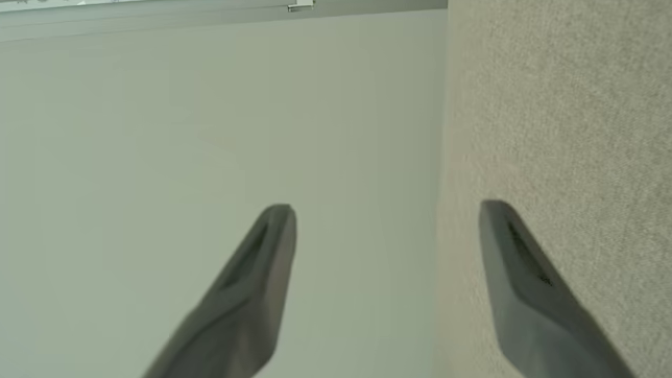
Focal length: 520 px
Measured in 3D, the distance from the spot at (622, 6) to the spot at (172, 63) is 683mm.
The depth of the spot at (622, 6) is 166mm.
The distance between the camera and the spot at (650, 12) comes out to 152mm.
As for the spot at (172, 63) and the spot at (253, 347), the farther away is the spot at (172, 63).
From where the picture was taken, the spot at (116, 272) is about 938mm away.
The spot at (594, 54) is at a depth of 185mm.
